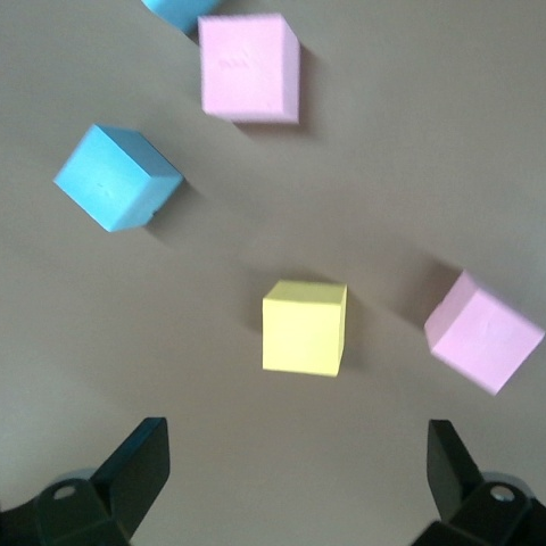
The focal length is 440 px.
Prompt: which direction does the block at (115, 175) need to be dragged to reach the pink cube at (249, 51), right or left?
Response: right

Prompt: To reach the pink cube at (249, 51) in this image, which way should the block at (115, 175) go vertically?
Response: up

